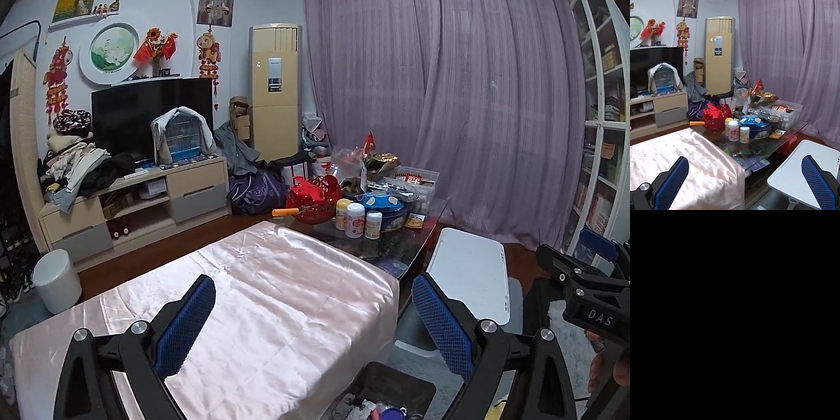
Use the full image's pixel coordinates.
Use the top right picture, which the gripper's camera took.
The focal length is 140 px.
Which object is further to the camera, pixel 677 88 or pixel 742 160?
pixel 677 88

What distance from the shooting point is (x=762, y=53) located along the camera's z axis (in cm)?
207.3

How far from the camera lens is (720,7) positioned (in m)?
2.375

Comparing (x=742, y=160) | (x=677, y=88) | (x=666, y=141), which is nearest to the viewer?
(x=742, y=160)

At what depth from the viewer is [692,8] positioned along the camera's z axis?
2065mm

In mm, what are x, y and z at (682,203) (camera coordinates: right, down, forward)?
(-176, 309, 343)

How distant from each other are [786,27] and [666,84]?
1864mm

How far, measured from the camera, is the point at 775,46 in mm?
1890

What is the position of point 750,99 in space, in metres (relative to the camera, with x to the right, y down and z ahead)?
(0.105, -0.042, 0.969)

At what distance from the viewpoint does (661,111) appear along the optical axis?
1.673 metres

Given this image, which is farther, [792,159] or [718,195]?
[792,159]

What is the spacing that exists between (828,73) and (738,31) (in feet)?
5.727

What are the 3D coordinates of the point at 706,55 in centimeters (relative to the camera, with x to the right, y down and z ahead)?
(-46.0, -79.7, 215.1)

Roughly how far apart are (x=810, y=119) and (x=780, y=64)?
88.6 centimetres

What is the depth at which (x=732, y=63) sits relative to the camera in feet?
7.418

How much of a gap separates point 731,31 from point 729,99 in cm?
112.9

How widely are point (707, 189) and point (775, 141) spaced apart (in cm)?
48.3

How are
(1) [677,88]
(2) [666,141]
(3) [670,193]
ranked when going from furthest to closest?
(1) [677,88] → (2) [666,141] → (3) [670,193]

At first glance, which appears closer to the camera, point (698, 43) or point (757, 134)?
point (757, 134)

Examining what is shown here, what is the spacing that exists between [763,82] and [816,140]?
3.888ft

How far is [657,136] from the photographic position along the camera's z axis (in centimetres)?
158.1

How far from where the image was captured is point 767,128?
2.608 feet

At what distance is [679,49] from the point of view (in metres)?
2.038
